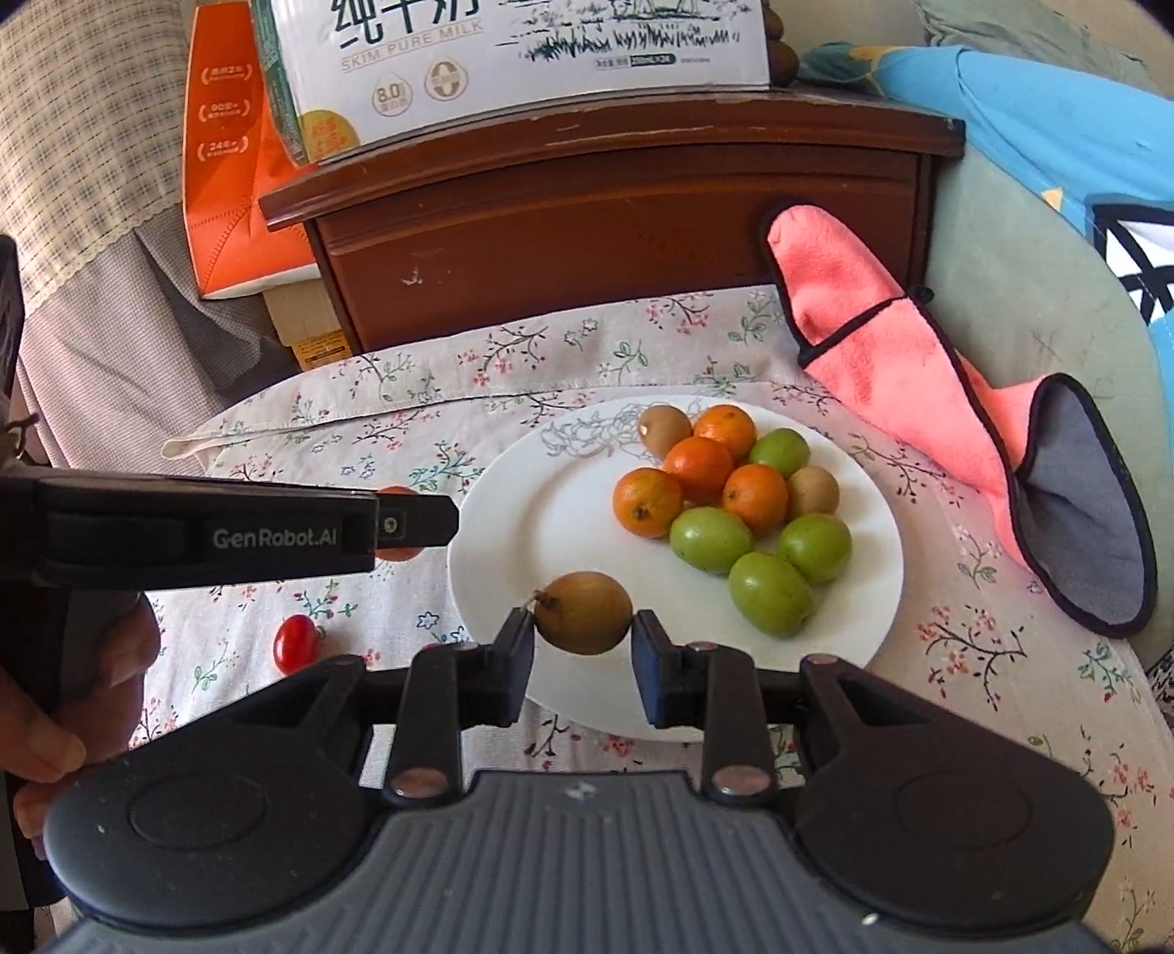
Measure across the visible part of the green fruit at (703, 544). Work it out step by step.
Actual span ≈ 2.7 cm
Edge pixels: (686, 562), (733, 515)
Span in the image = sqrt((733 - 686)^2 + (562 - 515)^2) = 66 px
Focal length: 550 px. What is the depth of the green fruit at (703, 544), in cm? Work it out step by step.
Depth = focal length * actual span / span in the image = 550 * 2.7 / 66 = 22.5 cm
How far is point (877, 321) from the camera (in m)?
0.29
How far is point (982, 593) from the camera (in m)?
0.20
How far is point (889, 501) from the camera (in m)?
0.25
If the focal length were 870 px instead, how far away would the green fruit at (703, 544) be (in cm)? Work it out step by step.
Depth = focal length * actual span / span in the image = 870 * 2.7 / 66 = 35.6 cm
